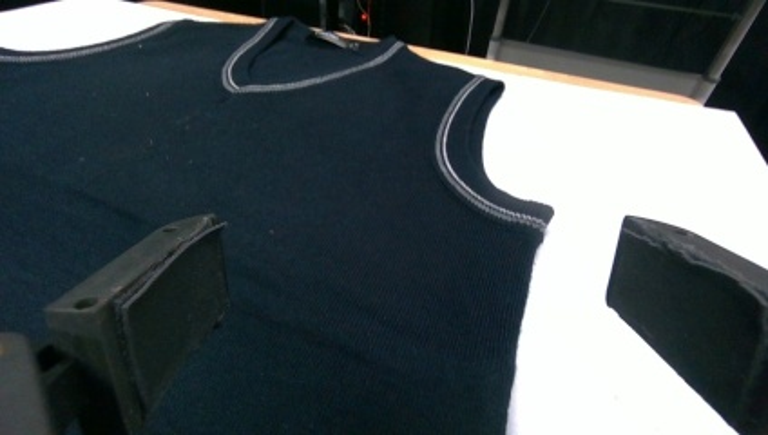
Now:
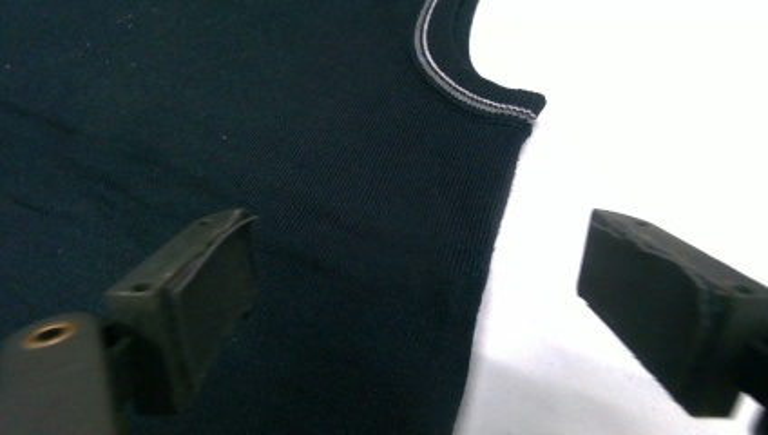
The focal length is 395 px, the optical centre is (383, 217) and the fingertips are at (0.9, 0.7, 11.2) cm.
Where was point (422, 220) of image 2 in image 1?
[453, 318]
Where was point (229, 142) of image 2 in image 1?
[275, 236]
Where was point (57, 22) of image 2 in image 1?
[124, 121]
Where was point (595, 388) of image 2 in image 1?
out of view
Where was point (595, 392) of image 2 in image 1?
out of view
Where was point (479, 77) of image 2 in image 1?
[494, 187]
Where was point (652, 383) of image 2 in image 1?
out of view
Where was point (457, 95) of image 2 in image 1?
[476, 203]
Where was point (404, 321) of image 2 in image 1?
[442, 412]
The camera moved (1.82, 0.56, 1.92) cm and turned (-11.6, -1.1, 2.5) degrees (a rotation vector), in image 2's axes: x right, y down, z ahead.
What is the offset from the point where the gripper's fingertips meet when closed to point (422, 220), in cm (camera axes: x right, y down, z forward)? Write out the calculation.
Same point in image 1: (453, 318)
Lens distortion: small
With the camera's turn undone = (453, 318) rotated by (11.6, 1.1, -2.5) degrees = (461, 233)
Disparity in x = 461 - 422 = 39 px
Pixels from centre = 461 - 383 = 78 px
Depth = (focal length × move right - pixels from centre × move ahead) / disparity = (395 × 1.82 - 78 × 1.92) / 39 = (718.9 - 149.76) / 39 = 569.14 / 39 = 14.6 cm
Right of the camera = (x - centre x) × depth / focal length = (422 - 383) × 14.6 / 395 = 1.4 cm
Down from the camera = (y - centre y) × depth / focal length = (220 - 217) × 14.6 / 395 = 0.1 cm
From the fingertips = (right, down, depth) - fingertips = (1.4, 0.1, 14.6) - (0.9, 0.7, 11.2) = (0.5, -0.6, 3.4) cm
If I closed now, would that point be between the fingertips? no
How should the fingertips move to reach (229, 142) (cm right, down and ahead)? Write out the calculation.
Same point in image 1: (275, 236)
Lens distortion: small
With the camera's turn undone = (275, 236) rotated by (11.6, 1.1, -2.5) degrees = (281, 160)
Disparity in x = 281 - 229 = 52 px
Pixels from centre = 281 - 383 = -102 px
Depth = (focal length × move right - pixels from centre × move ahead) / disparity = (395 × 1.82 - (-102) × 1.92) / 52 = (718.9 - (-195.84)) / 52 = 914.74 / 52 = 17.6 cm
Right of the camera = (x - centre x) × depth / focal length = (229 - 383) × 17.6 / 395 = -6.9 cm
Down from the camera = (y - centre y) × depth / focal length = (142 - 217) × 17.6 / 395 = -3.3 cm
From the fingertips = (right, down, depth) - fingertips = (-6.9, -3.3, 17.6) - (0.9, 0.7, 11.2) = (-7.8, -4.0, 6.4) cm
If I closed now, would that point be between the fingertips? no
